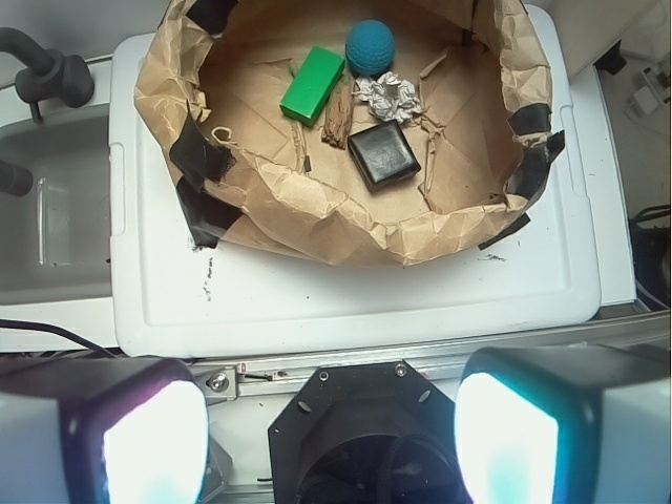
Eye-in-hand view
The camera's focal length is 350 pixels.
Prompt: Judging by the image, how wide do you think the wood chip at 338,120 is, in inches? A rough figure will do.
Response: Roughly 1 inch

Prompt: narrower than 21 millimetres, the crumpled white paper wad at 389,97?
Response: No

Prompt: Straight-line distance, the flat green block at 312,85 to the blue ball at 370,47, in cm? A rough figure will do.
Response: Roughly 6 centimetres

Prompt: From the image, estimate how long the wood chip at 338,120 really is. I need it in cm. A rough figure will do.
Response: Roughly 7 centimetres

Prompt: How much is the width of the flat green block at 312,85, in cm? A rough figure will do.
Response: Roughly 3 centimetres

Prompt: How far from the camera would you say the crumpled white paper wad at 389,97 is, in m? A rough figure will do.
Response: Roughly 0.29 metres

